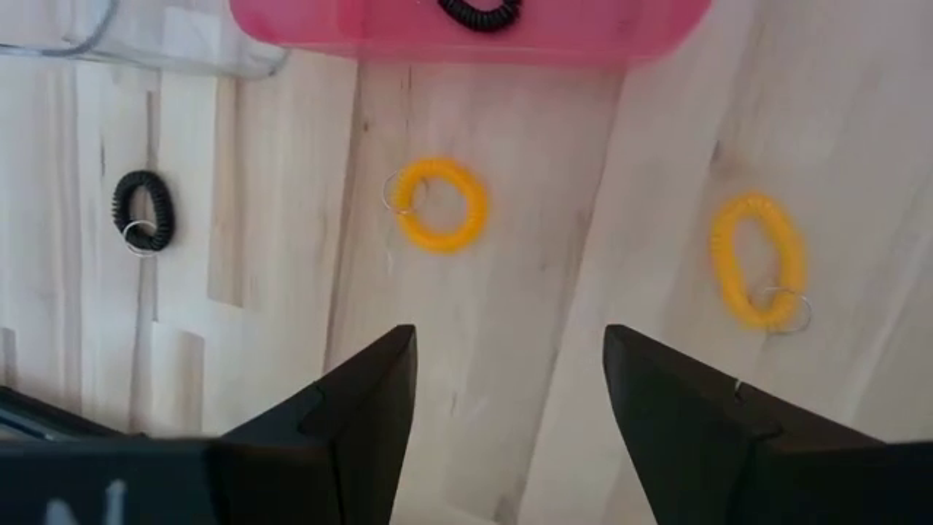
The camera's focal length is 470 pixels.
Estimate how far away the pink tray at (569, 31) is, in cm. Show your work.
Real span ≈ 19.2 cm
Edges: (247, 32), (688, 32)
Apparent span = 688 - 247 = 441 px
Depth = focal length * real span / apparent span = 470 * 19.2 / 441 = 20.5 cm
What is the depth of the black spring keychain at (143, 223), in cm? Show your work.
Real span ≈ 5.4 cm
Edges: (143, 171), (143, 253)
Apparent span = 253 - 171 = 82 px
Depth = focal length * real span / apparent span = 470 * 5.4 / 82 = 31.0 cm
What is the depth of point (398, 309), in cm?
27.8
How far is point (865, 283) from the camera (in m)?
0.210
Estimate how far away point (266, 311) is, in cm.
30.6
